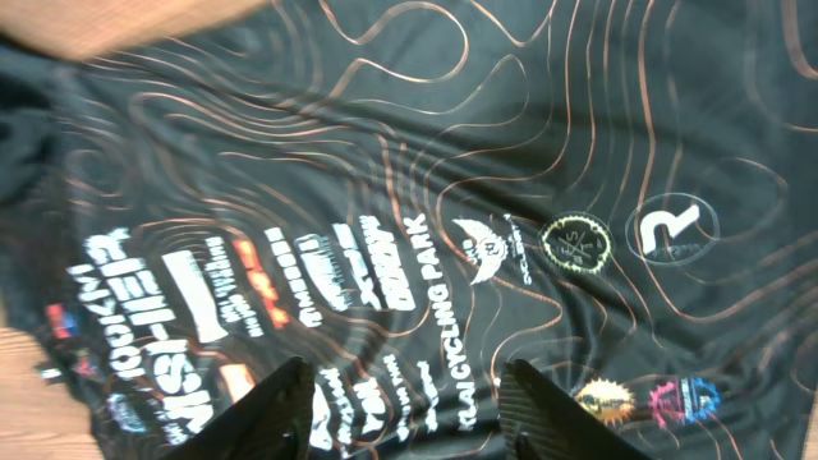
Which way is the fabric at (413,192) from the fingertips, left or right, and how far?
Right by 0.4 cm
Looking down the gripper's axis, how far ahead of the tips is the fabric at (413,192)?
18.2 cm
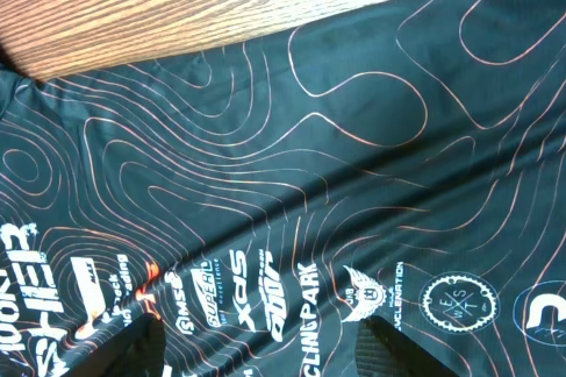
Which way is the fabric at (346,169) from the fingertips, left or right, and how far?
Right by 5.3 cm
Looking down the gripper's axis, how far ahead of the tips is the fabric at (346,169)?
14.8 cm
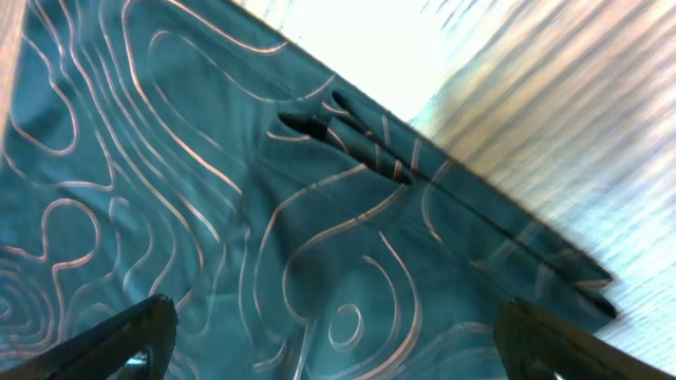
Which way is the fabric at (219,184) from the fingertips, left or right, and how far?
Left by 5.9 cm
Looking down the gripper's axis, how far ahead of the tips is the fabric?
8.6 cm
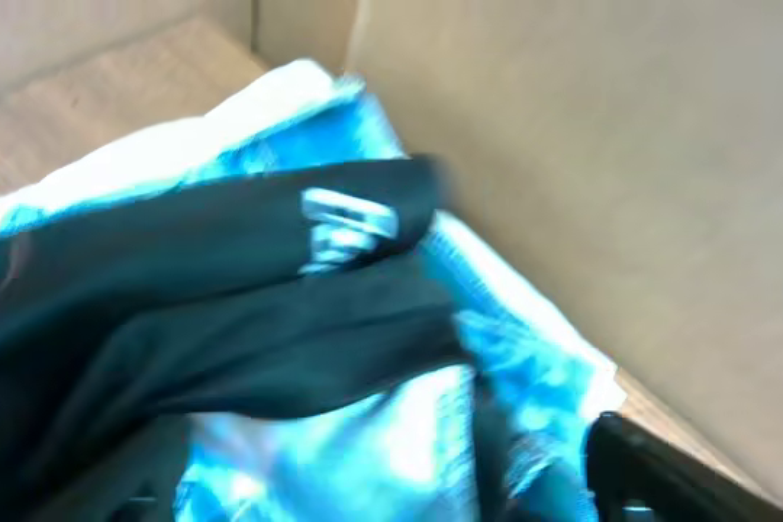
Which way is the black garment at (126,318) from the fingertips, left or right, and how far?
Left by 6.1 cm
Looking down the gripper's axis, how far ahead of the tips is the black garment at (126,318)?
2.2 cm
